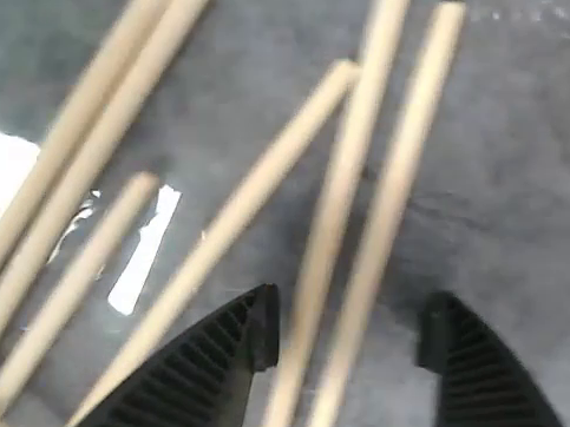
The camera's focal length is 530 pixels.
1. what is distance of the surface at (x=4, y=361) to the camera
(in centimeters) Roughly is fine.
13 cm
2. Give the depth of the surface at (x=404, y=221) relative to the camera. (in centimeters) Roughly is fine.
11 cm
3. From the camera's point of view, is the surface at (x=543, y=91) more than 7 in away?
no
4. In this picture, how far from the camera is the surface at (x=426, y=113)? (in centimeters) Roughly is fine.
11 cm
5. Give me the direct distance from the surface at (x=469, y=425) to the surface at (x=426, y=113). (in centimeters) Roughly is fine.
6 cm
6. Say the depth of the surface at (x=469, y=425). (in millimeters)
83 mm
